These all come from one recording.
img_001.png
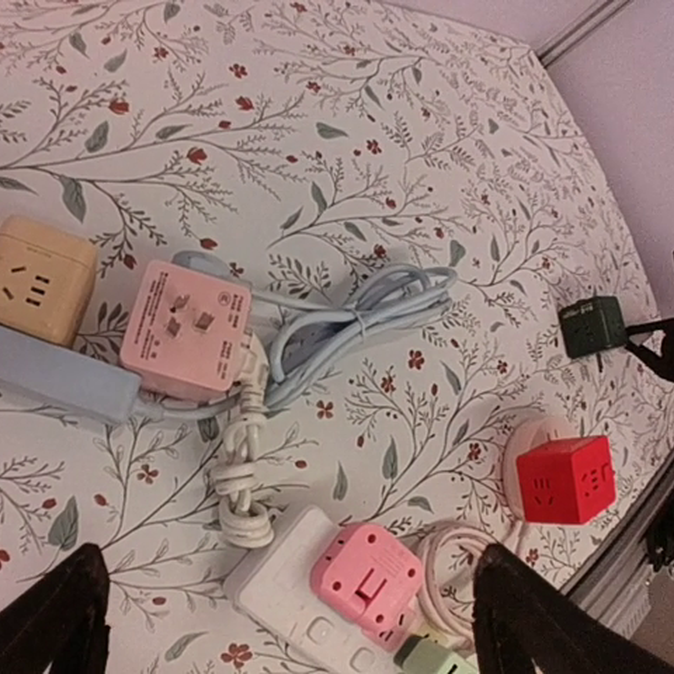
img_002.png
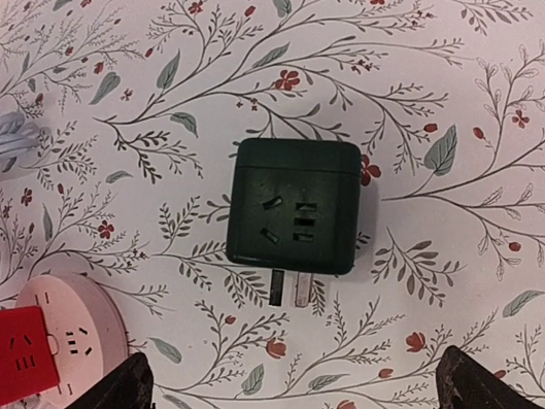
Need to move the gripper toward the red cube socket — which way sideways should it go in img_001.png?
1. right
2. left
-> 1
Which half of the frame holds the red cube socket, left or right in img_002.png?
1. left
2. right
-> 1
